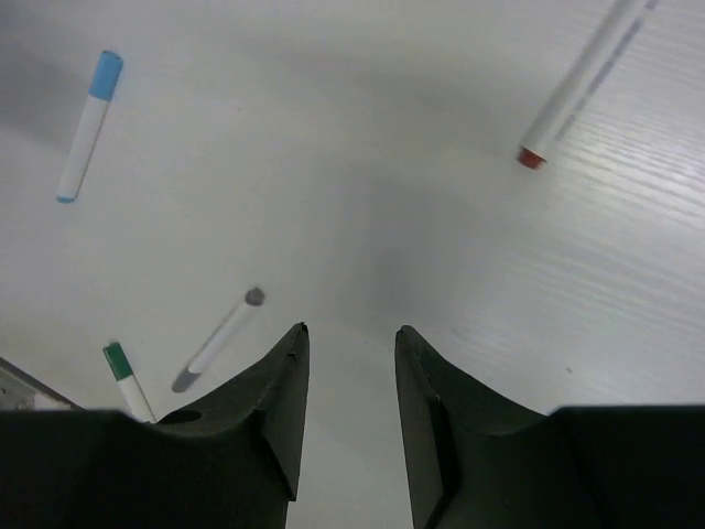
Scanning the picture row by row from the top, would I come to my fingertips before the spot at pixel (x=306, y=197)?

No.

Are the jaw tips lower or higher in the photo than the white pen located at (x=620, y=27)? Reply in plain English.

In the photo, the jaw tips appear lower than the white pen located at (x=620, y=27).

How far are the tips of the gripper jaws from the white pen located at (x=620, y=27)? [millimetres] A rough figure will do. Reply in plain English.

176 mm away.

